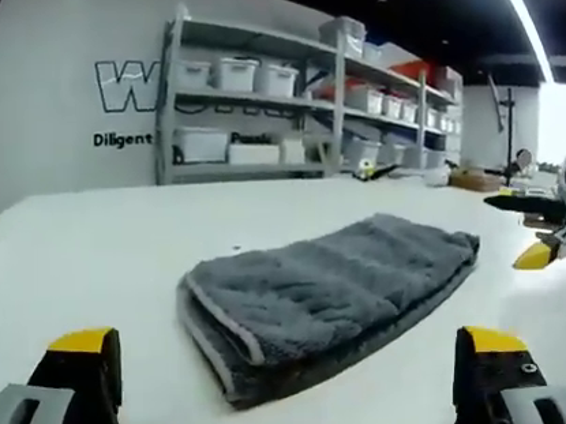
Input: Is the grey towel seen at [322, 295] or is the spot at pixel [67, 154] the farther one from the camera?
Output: the spot at pixel [67, 154]
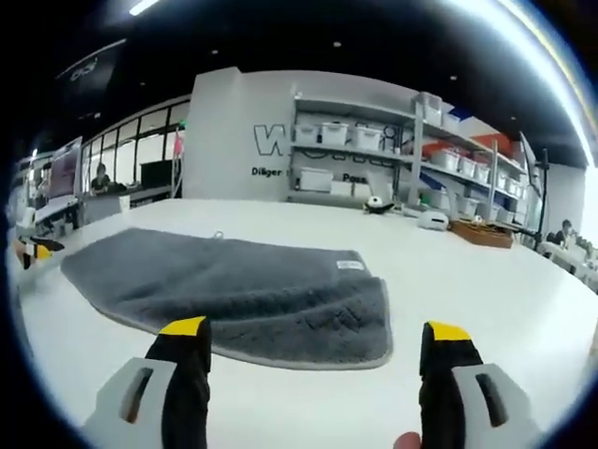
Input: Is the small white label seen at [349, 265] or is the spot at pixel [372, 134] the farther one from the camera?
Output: the spot at pixel [372, 134]
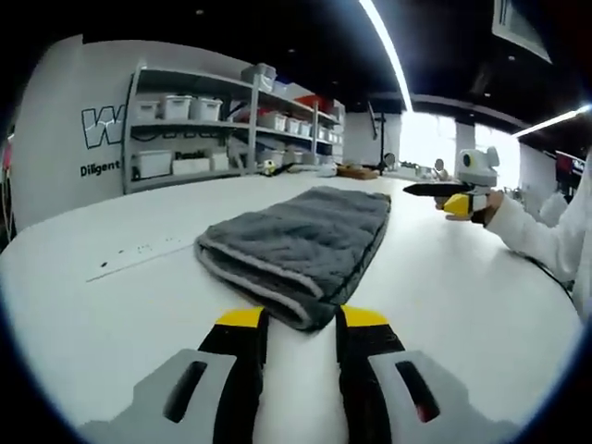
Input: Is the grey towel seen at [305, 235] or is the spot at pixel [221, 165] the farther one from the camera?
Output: the spot at pixel [221, 165]
